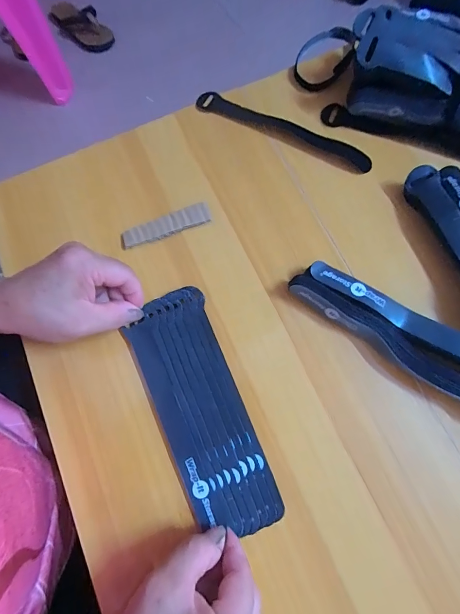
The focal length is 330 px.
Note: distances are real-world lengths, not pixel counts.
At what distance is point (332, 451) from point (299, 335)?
0.324ft

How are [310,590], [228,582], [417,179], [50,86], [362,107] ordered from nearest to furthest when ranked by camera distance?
[228,582], [310,590], [417,179], [362,107], [50,86]

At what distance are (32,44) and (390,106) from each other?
3.492 feet

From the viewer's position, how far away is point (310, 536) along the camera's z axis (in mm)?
261

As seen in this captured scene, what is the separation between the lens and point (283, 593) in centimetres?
25.6

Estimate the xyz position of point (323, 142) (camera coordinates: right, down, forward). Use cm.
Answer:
(9.5, -16.8, 33.9)

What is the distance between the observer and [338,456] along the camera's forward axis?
0.269 m

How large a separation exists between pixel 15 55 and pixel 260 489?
4.256ft

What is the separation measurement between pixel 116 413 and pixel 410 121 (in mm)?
402

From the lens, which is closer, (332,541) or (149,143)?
(332,541)

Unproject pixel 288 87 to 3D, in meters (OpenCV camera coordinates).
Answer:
(0.064, -0.240, 0.363)

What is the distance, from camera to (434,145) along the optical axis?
1.097 ft

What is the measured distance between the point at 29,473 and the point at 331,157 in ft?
1.280

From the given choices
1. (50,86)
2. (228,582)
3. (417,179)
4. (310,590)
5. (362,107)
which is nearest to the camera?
(228,582)

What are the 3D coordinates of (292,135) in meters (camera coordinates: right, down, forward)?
(0.065, -0.177, 0.342)

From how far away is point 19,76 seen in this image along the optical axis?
103.2 cm

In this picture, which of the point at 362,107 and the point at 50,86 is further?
the point at 50,86

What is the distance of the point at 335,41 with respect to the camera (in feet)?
1.246

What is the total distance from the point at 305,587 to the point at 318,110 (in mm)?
439

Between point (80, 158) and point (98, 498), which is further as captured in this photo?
point (80, 158)

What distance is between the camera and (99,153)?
342 millimetres

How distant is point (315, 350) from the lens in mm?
295

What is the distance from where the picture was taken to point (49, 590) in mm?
281
